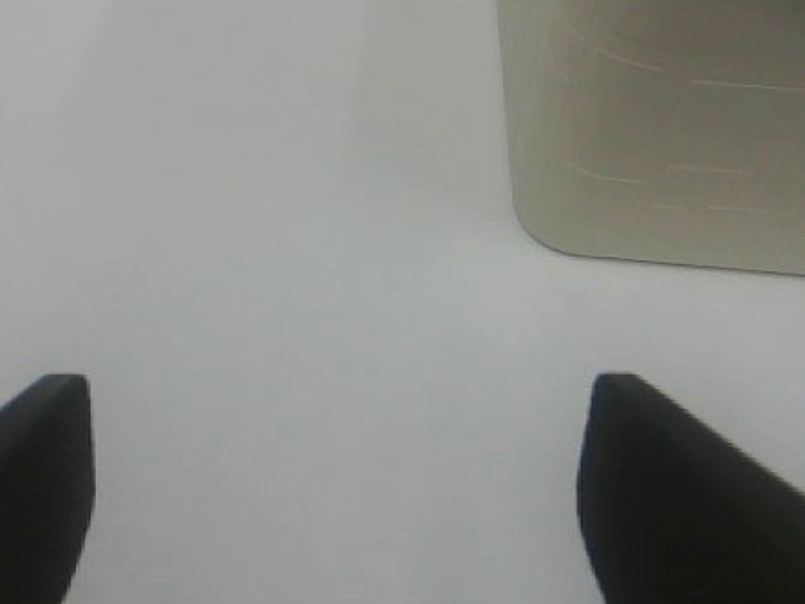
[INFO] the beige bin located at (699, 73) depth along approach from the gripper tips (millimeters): 239
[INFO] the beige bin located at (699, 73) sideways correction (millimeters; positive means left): -143
